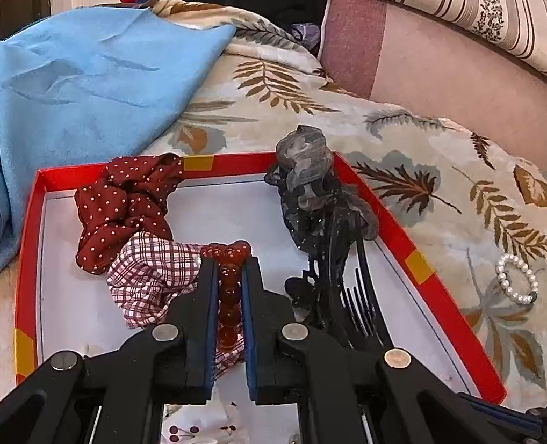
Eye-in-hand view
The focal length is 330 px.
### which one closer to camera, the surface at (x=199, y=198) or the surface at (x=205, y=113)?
The surface at (x=199, y=198), by the look of it.

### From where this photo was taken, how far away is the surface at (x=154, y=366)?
About 6.9cm from the camera.

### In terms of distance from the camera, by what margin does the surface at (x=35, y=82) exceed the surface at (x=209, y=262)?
15.5cm behind.

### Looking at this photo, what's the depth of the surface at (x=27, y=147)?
Looks like 20.8cm.

